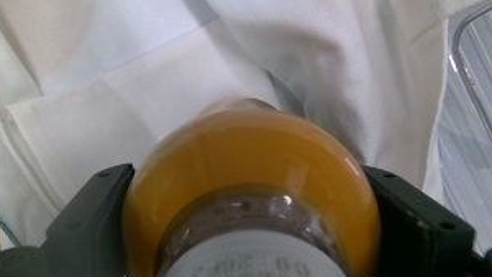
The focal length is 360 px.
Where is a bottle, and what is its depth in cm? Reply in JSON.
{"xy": [251, 215], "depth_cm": 6.8}
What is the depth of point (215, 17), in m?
0.207
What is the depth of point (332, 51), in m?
0.141
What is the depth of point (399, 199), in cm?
8.1
